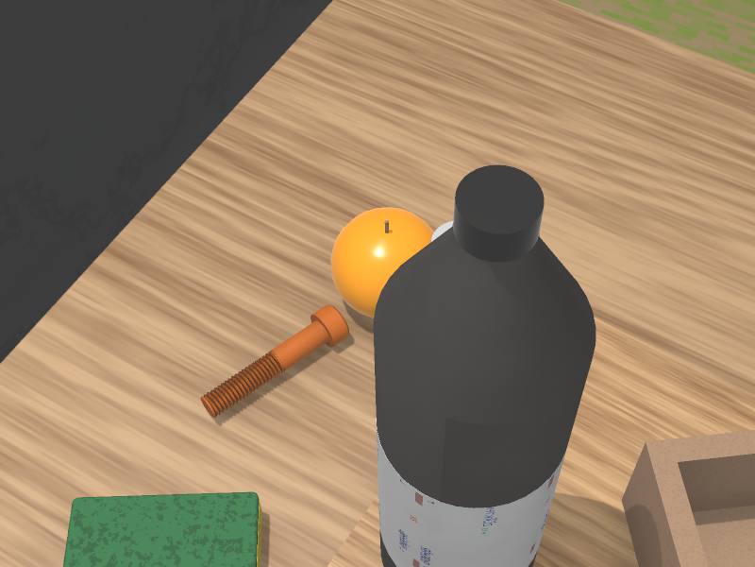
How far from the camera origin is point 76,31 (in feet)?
2.256

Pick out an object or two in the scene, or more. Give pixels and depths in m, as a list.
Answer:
- bottle (478, 382): 0.398 m

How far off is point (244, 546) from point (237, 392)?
0.338 feet

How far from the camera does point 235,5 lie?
2.753ft

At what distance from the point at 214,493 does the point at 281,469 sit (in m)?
0.051

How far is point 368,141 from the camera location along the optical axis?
802 millimetres

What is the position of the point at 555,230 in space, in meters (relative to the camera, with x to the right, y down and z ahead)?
(0.123, -0.037, 0.753)

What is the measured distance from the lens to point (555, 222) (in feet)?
2.482

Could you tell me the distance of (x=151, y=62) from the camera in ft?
2.537

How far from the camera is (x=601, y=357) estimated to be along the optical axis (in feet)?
2.269

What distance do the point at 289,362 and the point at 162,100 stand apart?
0.814 ft

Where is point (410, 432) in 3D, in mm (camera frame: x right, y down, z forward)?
(13, 60, 436)

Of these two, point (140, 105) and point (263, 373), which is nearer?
point (263, 373)

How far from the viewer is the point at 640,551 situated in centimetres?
60.7

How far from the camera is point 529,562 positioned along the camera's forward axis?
1.873ft

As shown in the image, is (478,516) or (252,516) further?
(252,516)

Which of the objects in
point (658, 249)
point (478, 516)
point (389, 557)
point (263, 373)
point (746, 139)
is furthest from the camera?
point (746, 139)

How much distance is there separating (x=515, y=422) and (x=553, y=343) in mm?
34
